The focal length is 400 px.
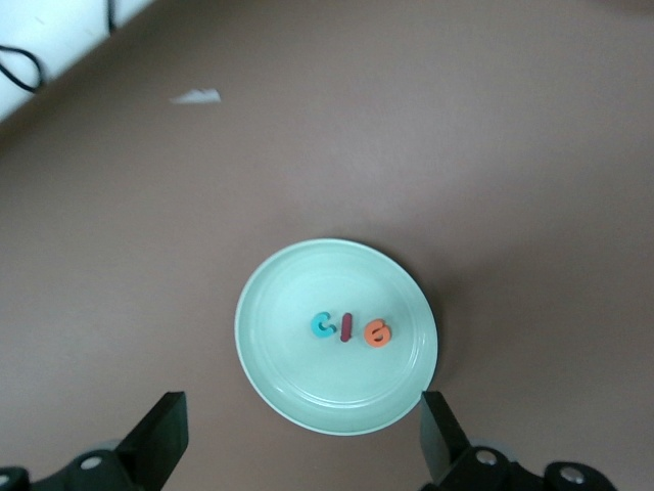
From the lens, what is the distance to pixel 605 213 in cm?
33.6

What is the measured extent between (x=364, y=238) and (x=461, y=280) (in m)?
0.10

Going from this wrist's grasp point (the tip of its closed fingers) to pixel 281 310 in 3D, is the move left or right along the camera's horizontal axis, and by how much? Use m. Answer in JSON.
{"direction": "left", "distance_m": 0.039}

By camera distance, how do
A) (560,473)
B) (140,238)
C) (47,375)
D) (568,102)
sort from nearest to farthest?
(560,473) → (568,102) → (140,238) → (47,375)

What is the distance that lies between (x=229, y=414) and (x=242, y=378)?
0.157 ft

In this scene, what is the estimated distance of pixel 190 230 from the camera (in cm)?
41.2

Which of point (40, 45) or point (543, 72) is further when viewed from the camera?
point (40, 45)

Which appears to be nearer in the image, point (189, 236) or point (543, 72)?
point (543, 72)

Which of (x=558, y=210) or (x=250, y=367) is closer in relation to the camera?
(x=558, y=210)

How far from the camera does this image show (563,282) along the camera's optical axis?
35.1 cm

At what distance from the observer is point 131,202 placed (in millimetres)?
420

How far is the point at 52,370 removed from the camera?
47.6 cm

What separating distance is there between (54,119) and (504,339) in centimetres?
51.4

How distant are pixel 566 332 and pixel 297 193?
0.28m

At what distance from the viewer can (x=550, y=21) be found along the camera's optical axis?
1.056ft

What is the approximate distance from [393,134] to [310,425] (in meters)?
0.29

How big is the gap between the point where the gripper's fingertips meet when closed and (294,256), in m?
0.22

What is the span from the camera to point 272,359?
406mm

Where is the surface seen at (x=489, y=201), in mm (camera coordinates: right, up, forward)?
(143, 44, 352)

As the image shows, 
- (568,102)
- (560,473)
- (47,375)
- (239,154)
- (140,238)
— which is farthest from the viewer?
(47,375)

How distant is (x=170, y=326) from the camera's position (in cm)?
43.5

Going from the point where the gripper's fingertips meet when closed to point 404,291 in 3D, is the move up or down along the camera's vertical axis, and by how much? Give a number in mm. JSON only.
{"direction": "up", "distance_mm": 25}

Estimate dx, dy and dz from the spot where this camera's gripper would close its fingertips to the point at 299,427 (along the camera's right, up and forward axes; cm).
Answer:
(-2.2, -12.8, 25.9)

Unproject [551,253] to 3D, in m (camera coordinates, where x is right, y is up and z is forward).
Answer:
(0.196, -0.003, 0.349)

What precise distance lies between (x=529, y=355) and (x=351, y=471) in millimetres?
220

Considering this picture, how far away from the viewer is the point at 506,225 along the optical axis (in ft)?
1.16

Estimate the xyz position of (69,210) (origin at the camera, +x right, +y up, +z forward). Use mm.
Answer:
(-289, 44, 437)
